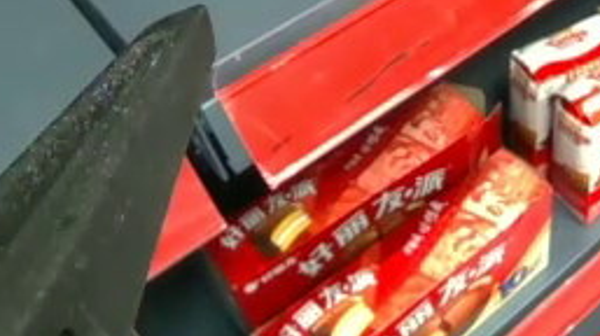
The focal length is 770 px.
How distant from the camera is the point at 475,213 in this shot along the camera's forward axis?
0.555 meters

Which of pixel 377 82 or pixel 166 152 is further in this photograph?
pixel 377 82

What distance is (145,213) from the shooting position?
10.8cm

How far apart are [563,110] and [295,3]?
1.177 ft

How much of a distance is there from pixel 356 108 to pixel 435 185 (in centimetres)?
33.8

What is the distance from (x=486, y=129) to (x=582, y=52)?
101 millimetres

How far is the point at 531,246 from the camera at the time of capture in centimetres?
59.4

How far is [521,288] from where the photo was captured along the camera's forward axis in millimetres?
633

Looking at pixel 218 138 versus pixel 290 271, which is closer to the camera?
pixel 218 138

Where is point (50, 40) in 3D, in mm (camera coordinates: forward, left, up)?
(293, 87, 46)

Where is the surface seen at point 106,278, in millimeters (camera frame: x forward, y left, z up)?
(97, 22, -12)

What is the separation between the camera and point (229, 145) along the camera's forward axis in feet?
0.894

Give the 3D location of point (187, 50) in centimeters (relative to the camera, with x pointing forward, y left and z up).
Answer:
(12.0, 1.6, 1.8)

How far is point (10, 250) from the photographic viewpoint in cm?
8.8

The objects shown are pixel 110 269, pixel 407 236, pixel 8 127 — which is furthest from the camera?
pixel 407 236

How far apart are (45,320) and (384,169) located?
517mm

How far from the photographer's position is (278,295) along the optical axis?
0.586 metres

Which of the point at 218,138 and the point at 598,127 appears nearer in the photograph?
the point at 218,138

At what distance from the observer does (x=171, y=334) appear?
0.655m

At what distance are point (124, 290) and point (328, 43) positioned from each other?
0.633ft

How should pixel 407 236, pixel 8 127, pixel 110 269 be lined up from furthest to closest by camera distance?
pixel 407 236, pixel 8 127, pixel 110 269

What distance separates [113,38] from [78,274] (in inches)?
8.43

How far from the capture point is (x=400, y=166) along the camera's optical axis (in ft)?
1.946
